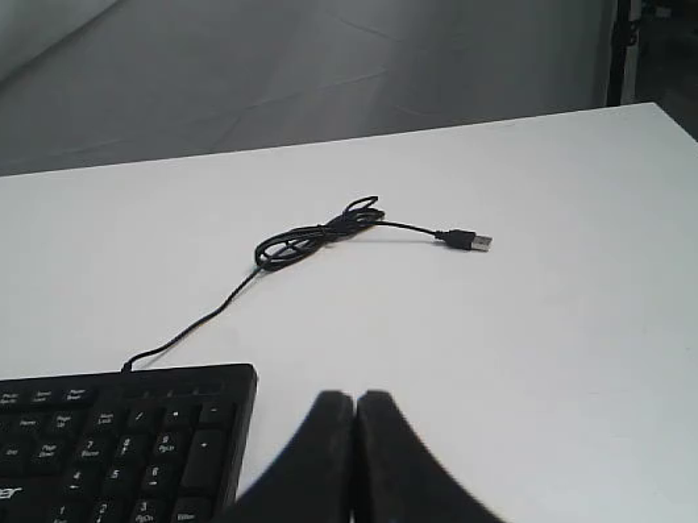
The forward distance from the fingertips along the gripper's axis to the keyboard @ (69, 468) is 7 in.
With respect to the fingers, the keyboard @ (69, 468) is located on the left.
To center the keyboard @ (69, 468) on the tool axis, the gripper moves 5 in to the left and 5 in down.
